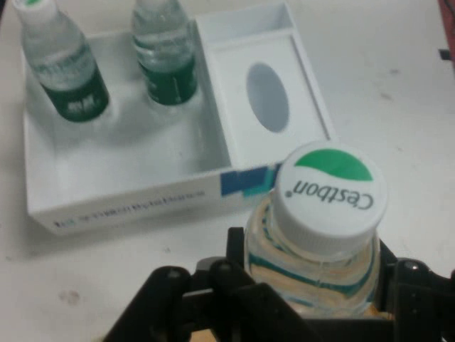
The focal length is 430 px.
The real-world width of the white cap at pixel (329, 199) is close to 3.2 cm.
From where the picture was taken, the white cap at pixel (329, 199) is about 12.8 cm away.
